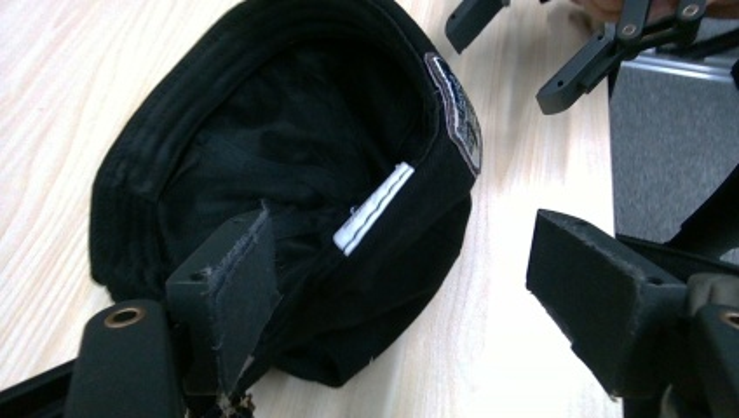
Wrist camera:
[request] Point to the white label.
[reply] x=373, y=209
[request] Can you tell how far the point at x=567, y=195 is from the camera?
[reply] Around 9.0 inches.
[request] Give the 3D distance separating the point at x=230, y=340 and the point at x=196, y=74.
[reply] Around 7.8 inches.
